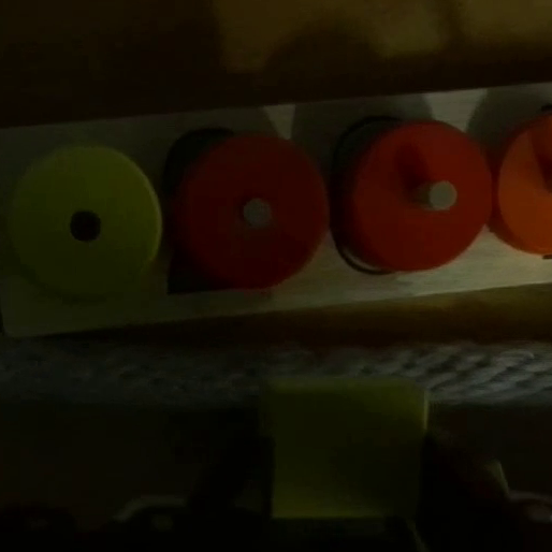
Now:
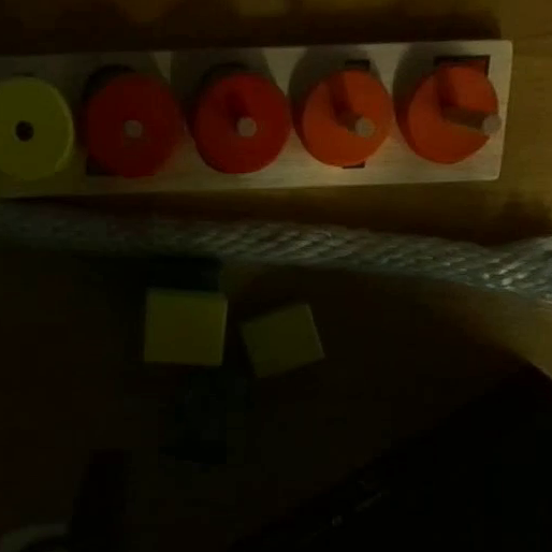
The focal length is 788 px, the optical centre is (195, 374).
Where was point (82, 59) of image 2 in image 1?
[159, 123]
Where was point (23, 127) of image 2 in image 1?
[83, 220]
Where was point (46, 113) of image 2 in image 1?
[121, 196]
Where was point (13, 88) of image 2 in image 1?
[67, 160]
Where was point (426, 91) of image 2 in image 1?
out of view
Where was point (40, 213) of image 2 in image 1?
[99, 354]
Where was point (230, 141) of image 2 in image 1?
[403, 222]
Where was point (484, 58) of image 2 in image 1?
out of view
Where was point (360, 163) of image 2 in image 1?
out of view
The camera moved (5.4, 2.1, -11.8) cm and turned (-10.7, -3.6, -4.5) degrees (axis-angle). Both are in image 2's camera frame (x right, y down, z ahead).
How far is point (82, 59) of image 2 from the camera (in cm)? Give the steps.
In image 1: (159, 123)
Lens distortion: small
With the camera's turn undone = (159, 123) rotated by (10.7, 3.6, 4.5) degrees = (235, -52)
Parallax in x = 235 - 82 = 153 px
Pixels from centre = 235 - 195 = 40 px
Depth = (focal length × move right - pixels from centre × move ahead) / parallax = (788 × 5.4 - 40 × (-11.8)) / 153 = (4255.2 - (-472)) / 153 = 4727.2 / 153 = 30.9 cm
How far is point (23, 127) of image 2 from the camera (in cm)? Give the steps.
In image 1: (83, 220)
Lens distortion: small
With the camera's turn undone = (83, 220) rotated by (10.7, 3.6, 4.5) degrees = (147, 54)
Parallax in x = 147 - 23 = 124 px
Pixels from centre = 147 - 195 = -48 px
Depth = (focal length × move right - pixels from centre × move ahead) / parallax = (788 × 5.4 - (-48) × (-11.8)) / 124 = (4255.2 - 566.4) / 124 = 3688.8 / 124 = 29.7 cm
